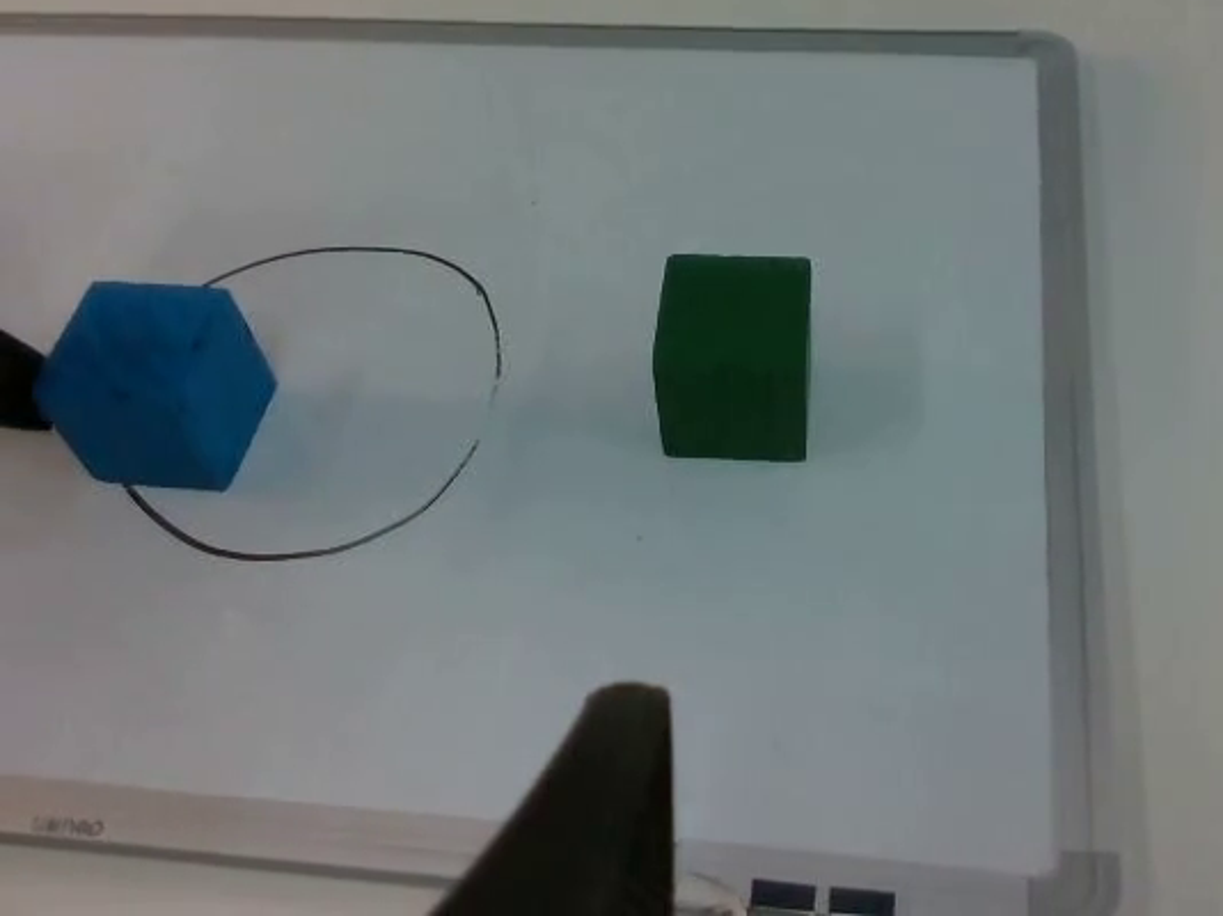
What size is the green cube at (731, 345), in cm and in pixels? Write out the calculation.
Real size: about 6.6 cm
Edges: (728, 457), (734, 258)
Apparent size = sqrt((734 - 728)^2 + (457 - 258)^2) = 199 px
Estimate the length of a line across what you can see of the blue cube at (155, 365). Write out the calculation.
Real size: about 6.7 cm
Edges: (149, 484), (160, 285)
Apparent size = sqrt((160 - 149)^2 + (484 - 285)^2) = 199 px
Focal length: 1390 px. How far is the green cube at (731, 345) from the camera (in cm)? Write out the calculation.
Depth = focal length * real size / apparent size = 1390 * 6.6 / 199 = 46.1 cm
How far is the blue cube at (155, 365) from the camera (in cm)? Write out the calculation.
Depth = focal length * real size / apparent size = 1390 * 6.7 / 199 = 46.8 cm
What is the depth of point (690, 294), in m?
0.447
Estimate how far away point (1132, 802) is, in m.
0.388
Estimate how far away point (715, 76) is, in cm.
60.4
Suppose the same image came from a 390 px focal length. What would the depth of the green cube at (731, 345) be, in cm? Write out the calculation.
Depth = focal length * real size / apparent size = 390 * 6.6 / 199 = 12.9 cm
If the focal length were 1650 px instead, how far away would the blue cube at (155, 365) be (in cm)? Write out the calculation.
Depth = focal length * real size / apparent size = 1650 * 6.7 / 199 = 55.6 cm
